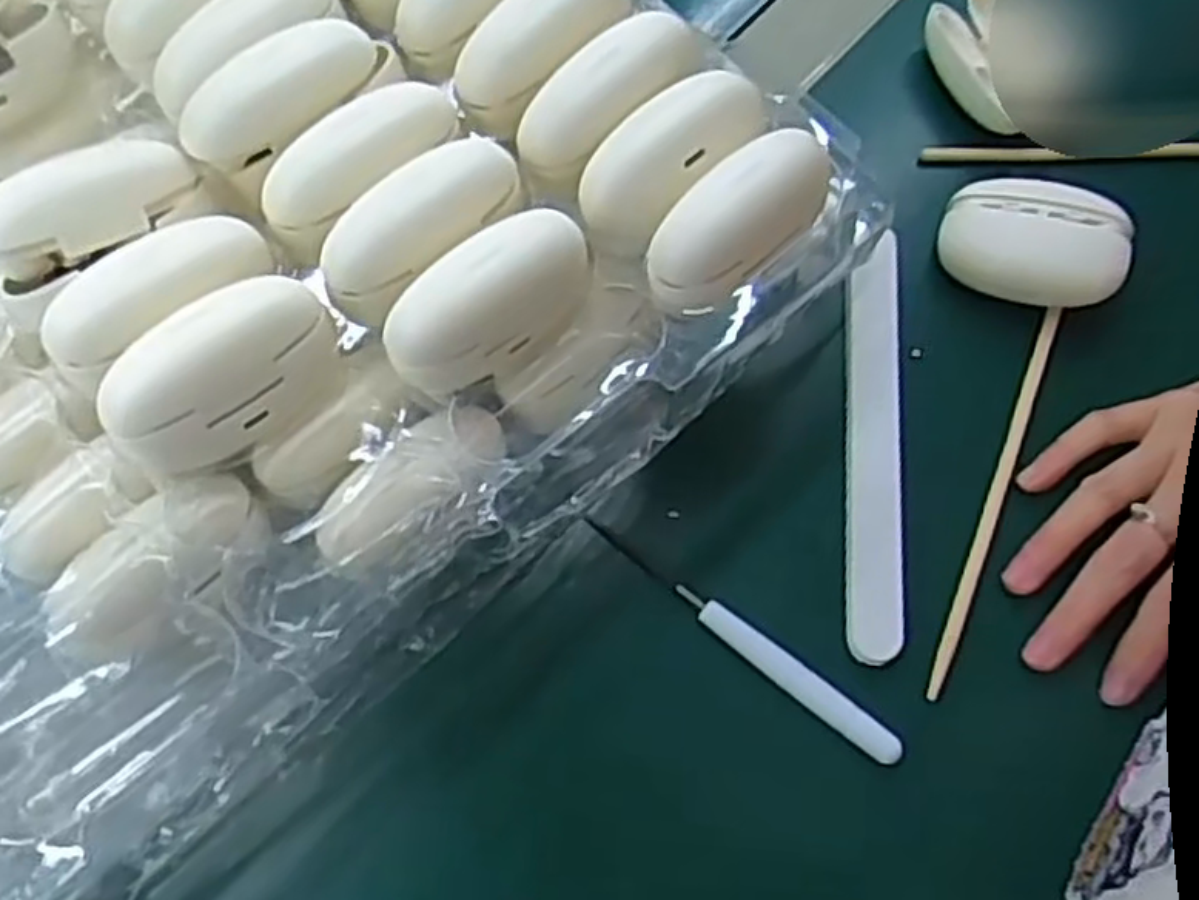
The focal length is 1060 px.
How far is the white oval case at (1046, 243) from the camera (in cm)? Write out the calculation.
Edges: (939, 224), (1131, 263)
Real size across the view ≈ 7.7 cm
Apparent size = √((1131 − 939)² + (263 − 224)²) = 196 px
Distance from the camera = focal length × real size ÷ apparent size = 1060 × 7.7 ÷ 196 = 41.6 cm
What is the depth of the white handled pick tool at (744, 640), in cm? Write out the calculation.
Edges: (585, 516), (900, 760)
Real size across the view ≈ 14.0 cm
Apparent size = √((900 − 585)² + (760 − 516)²) = 398 px
Distance from the camera = focal length × real size ÷ apparent size = 1060 × 14.0 ÷ 398 = 37.3 cm
